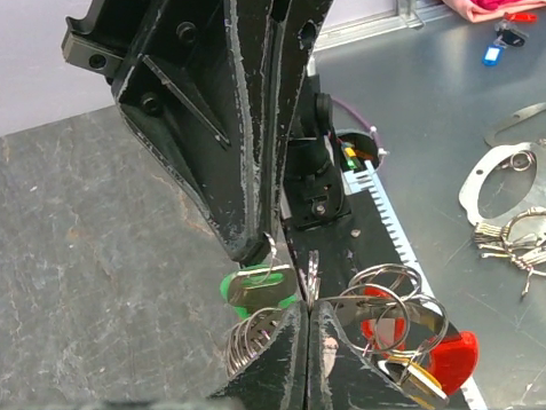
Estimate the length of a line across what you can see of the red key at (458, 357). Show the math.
Physical span ≈ 1.9 cm
Endpoints: (436, 378), (477, 340)
Span in pixels = sqrt((477 - 436)^2 + (378 - 340)^2) = 56 px
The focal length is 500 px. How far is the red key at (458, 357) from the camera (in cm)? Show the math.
Distance = focal length * physical span / span in pixels = 500 * 1.9 / 56 = 17.0 cm
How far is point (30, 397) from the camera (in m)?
0.511
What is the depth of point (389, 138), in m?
0.668
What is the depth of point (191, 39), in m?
0.174
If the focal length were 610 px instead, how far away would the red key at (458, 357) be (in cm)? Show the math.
Distance = focal length * physical span / span in pixels = 610 * 1.9 / 56 = 20.7 cm
